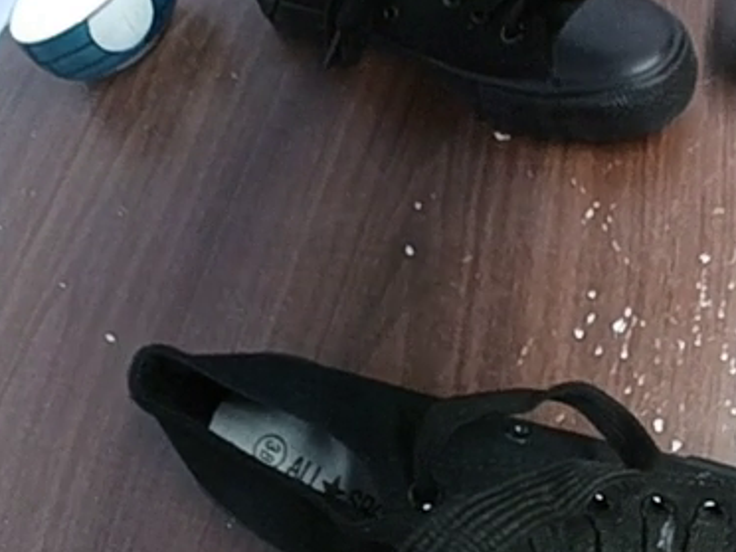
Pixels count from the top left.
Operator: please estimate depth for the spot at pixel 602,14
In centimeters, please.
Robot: about 24.7 centimeters
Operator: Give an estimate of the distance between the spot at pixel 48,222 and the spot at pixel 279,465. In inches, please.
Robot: about 9.7 inches
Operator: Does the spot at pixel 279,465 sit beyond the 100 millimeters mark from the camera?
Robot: yes
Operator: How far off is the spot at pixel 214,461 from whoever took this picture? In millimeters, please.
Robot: about 206 millimeters
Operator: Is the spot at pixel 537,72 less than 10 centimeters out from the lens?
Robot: no
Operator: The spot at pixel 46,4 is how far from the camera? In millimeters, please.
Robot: about 364 millimeters
